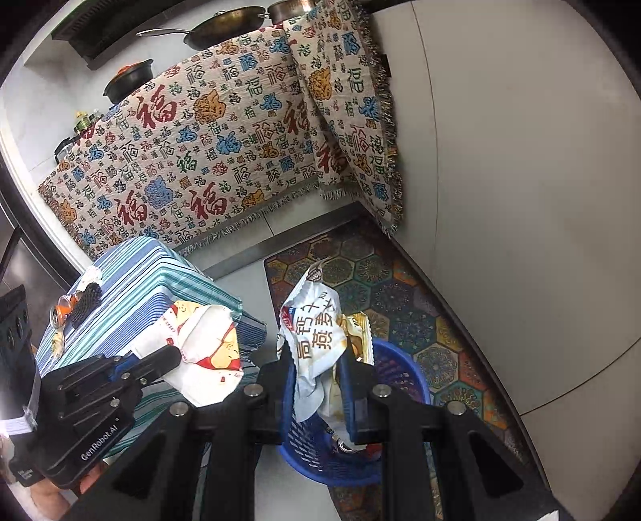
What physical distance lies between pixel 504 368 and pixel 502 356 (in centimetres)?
3.5

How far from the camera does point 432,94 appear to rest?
306 mm

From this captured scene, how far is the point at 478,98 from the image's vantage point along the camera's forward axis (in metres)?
0.224

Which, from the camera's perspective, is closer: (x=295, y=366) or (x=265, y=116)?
(x=295, y=366)

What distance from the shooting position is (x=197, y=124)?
1.794 ft

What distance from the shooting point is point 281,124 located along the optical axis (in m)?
0.640

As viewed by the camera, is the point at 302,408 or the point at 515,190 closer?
the point at 302,408

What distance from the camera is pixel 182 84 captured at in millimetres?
441

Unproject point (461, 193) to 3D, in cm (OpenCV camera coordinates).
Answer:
(26.8, -15.4, 38.0)

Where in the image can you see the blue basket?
[397, 369]

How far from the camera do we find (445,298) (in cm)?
57.5

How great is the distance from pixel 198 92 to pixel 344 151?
44.9 centimetres

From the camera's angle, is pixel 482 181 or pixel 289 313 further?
pixel 482 181

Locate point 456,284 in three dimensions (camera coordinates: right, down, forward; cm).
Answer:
(32.9, 1.7, 51.3)

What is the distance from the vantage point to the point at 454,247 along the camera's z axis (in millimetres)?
471

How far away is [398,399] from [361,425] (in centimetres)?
1.6

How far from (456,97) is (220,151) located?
63.4cm

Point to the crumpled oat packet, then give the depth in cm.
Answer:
[313, 333], 11.1 cm

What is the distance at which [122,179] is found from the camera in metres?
0.540
